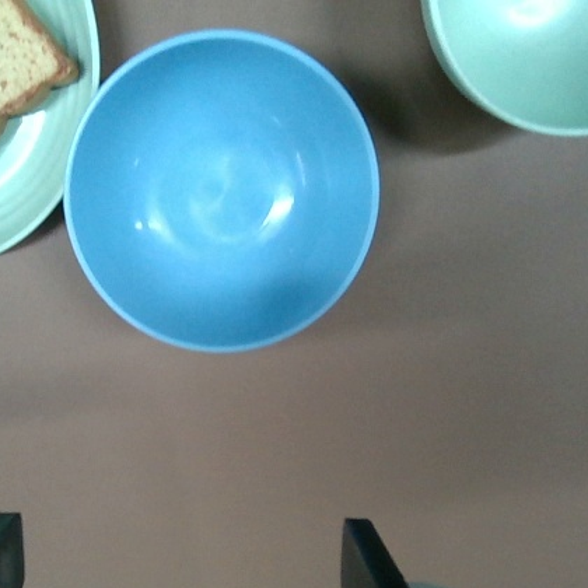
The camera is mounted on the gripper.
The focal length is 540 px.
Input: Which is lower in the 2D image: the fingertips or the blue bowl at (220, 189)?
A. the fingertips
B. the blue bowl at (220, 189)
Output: A
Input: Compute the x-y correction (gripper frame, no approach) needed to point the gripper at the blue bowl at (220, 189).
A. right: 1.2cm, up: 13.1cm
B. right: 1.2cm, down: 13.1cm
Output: A
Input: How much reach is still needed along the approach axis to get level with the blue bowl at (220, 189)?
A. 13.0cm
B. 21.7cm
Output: A
